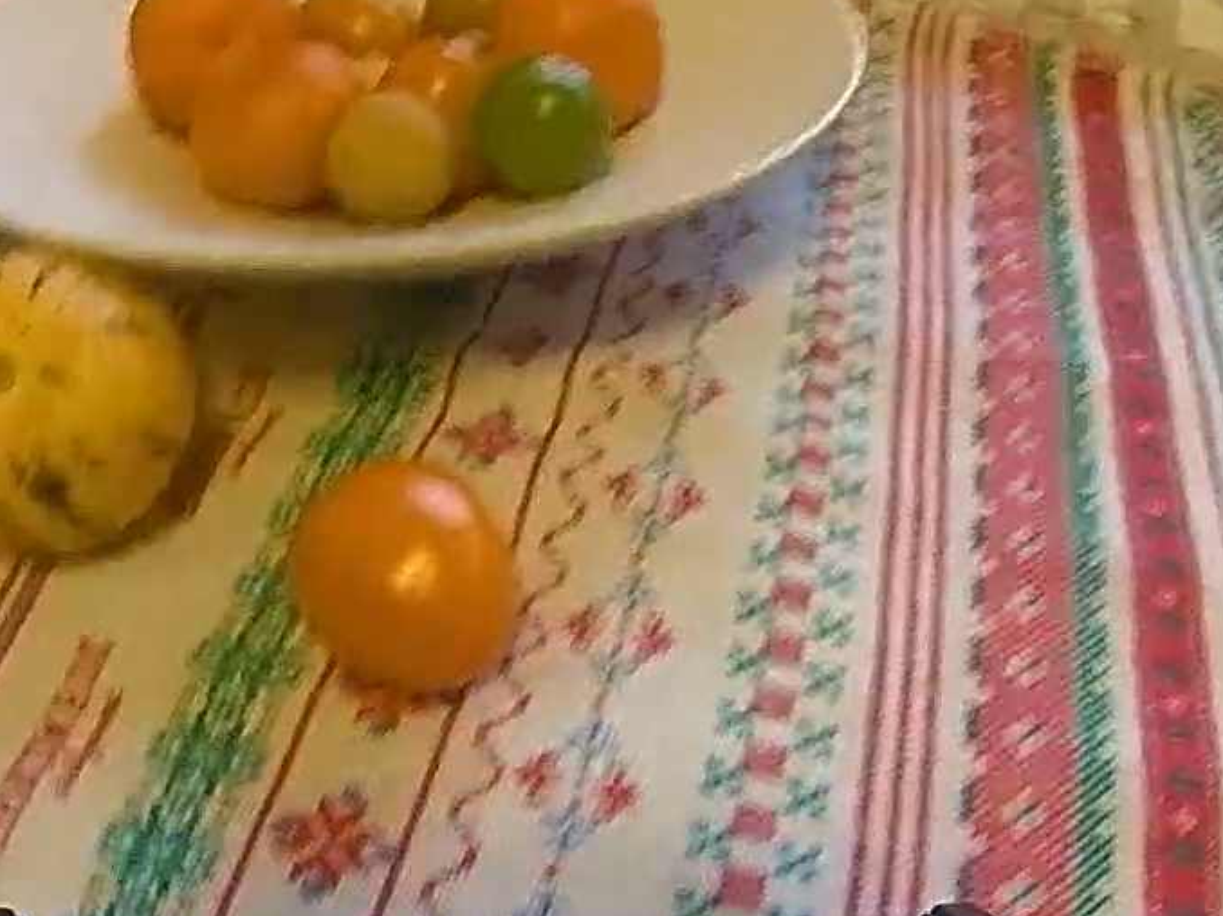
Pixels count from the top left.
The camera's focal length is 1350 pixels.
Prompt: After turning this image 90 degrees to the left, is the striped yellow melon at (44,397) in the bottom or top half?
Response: bottom

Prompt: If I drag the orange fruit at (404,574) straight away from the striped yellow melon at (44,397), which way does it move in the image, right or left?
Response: right

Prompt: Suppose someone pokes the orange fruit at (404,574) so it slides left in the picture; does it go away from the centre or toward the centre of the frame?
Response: away from the centre

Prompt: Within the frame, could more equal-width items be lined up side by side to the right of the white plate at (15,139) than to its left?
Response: yes

